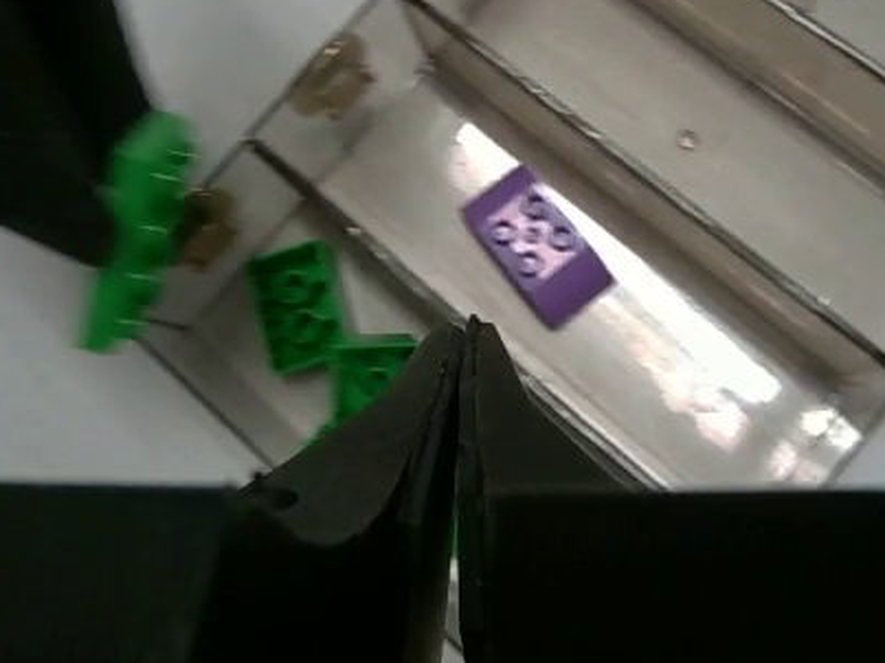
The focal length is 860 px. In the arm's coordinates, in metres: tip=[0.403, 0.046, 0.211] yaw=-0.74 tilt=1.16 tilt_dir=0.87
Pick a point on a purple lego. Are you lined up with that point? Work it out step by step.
Purple lego: pixel (523, 229)
Spot straight below the gripper: (531, 422)
Offset right in the picture ≈ -0.001 m
Offset up in the picture ≈ 0.072 m
Picture right, in the arm's axes = (cos(yaw), sin(yaw)) = (cos(-0.74), sin(-0.74)) = (0.738, -0.674)
Picture up, in the arm's axes = (-sin(yaw), cos(yaw)) = (0.674, 0.738)
Move = offset right * picture right + offset up * picture up = -0.001 * (0.738, -0.674) + 0.072 * (0.674, 0.738) = (0.048, 0.054) m
New position = tip + move = (0.403, 0.046) + (0.048, 0.054) = (0.451, 0.100) m
Distance to move = sqrt(0.048^2 + 0.054^2) = 0.072 m
Lined up (within 0.02 m)? 0.072 >= 0.02, so no
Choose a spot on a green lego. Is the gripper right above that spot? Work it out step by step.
Green lego: pixel (293, 279)
Spot straight below the gripper: (531, 422)
Offset right in the picture ≈ -0.093 m
Offset up in the picture ≈ 0.054 m
Picture right, in the arm's axes = (cos(yaw), sin(yaw)) = (cos(-0.74), sin(-0.74)) = (0.738, -0.674)
Picture up, in the arm's axes = (-sin(yaw), cos(yaw)) = (0.674, 0.738)
Move = offset right * picture right + offset up * picture up = -0.093 * (0.738, -0.674) + 0.054 * (0.674, 0.738) = (-0.032, 0.103) m
New position = tip + move = (0.403, 0.046) + (-0.032, 0.103) = (0.371, 0.149) m
Distance to move = sqrt((-0.032)^2 + 0.103^2) = 0.108 m
Lined up (within 0.02 m)? 0.108 >= 0.02, so no
